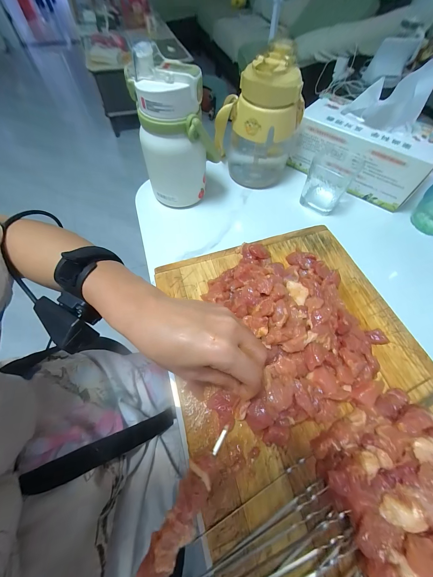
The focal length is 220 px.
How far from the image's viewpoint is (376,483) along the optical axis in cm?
17.2

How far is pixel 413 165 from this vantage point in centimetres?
35.5

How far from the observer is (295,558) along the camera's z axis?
0.168 m

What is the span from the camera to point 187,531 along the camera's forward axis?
0.528 ft

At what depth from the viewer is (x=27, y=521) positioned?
0.245 meters

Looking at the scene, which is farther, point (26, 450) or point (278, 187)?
point (278, 187)

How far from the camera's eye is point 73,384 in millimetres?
366

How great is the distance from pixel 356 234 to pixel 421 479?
405mm

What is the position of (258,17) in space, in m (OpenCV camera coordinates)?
(0.322, -2.055, 1.694)

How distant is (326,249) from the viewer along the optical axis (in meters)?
0.331

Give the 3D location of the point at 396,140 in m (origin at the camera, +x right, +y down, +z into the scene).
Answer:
(0.293, -0.241, 0.364)

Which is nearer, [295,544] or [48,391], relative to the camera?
[295,544]

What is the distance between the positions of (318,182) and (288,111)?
0.428 ft

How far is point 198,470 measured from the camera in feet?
0.590

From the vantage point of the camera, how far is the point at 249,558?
172 mm

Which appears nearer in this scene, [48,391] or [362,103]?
[48,391]

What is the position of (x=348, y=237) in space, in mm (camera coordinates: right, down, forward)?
(272, -105, 461)

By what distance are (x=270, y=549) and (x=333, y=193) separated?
19.24 inches

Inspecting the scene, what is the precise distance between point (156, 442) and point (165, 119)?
1.660 feet

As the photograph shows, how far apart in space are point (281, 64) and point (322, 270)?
28.5cm

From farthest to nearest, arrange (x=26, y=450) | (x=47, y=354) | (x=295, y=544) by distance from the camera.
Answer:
(x=47, y=354)
(x=26, y=450)
(x=295, y=544)

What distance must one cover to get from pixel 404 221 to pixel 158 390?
1.863ft

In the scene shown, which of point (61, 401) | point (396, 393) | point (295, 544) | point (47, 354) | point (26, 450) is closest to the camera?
point (295, 544)
